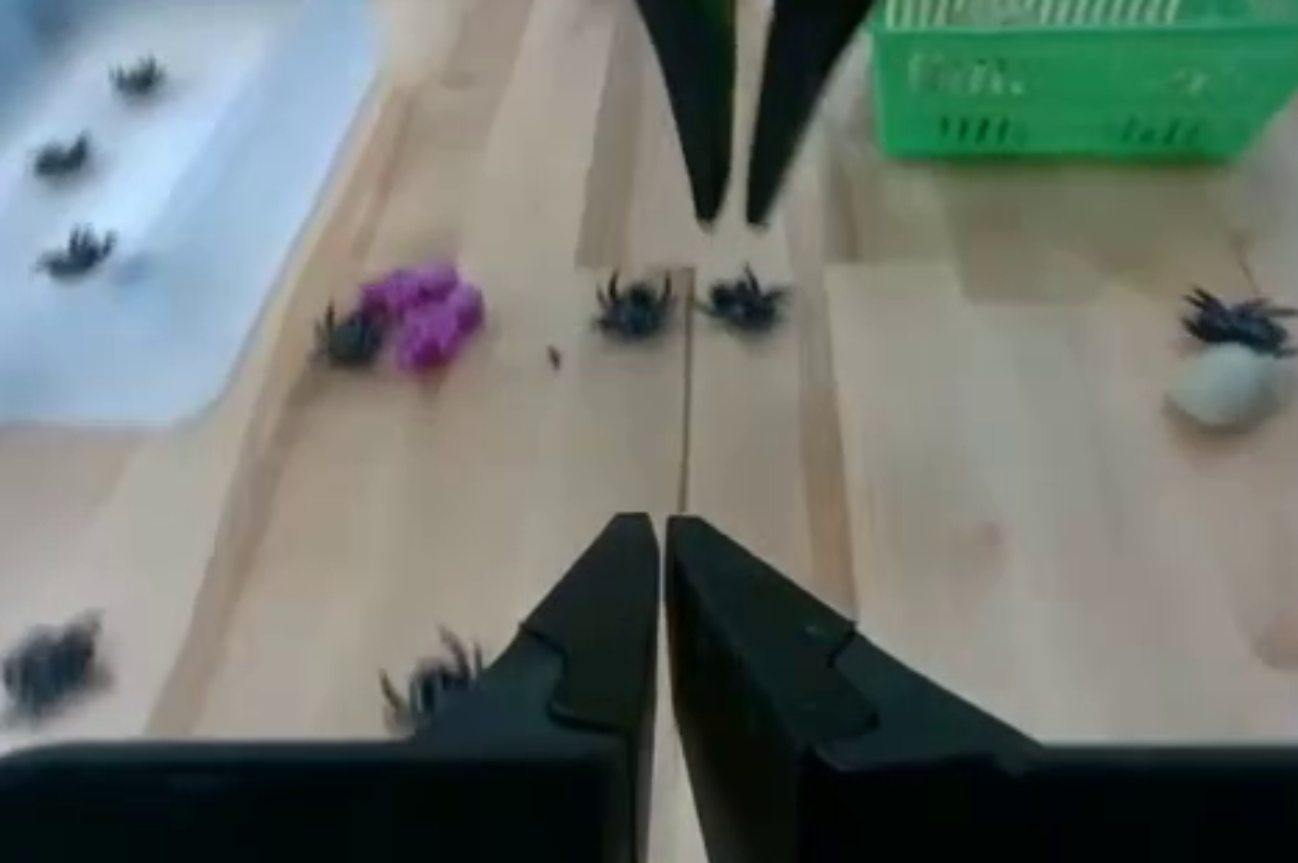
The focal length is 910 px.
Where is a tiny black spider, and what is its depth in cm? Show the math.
Location: (636, 307)
Endpoints: (600, 306), (669, 306)
Size in the image = 669 - 600 = 69 px
True size ≈ 2.3 cm
Depth = focal length * true size / size in the image = 910 * 2.3 / 69 = 30.3 cm
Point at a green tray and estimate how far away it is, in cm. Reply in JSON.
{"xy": [1112, 45], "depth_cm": 28.9}
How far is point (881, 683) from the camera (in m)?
0.066
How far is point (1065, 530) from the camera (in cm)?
23.0
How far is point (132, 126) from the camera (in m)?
0.416
